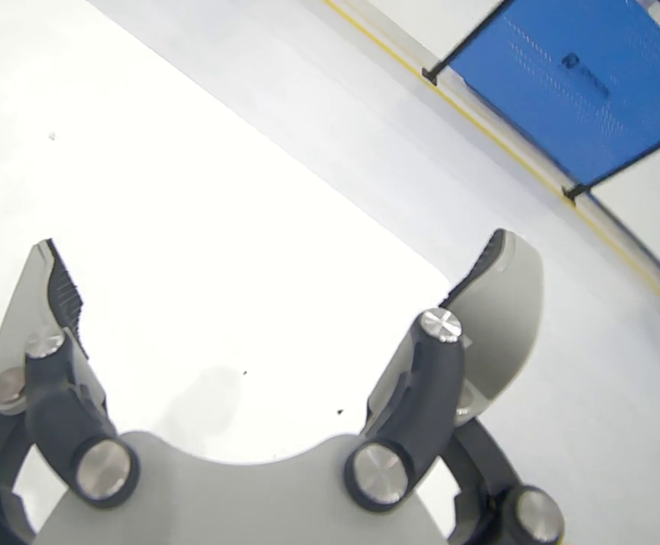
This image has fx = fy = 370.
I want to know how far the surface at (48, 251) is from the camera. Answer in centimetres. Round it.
Roughly 9 cm.
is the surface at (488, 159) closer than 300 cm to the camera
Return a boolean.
true
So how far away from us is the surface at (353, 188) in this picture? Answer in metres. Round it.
Approximately 1.55 m.
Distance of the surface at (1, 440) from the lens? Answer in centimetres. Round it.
7 cm from the camera.
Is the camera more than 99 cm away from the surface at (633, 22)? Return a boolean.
true
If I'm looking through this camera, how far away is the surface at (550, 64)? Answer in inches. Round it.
Around 94 in.
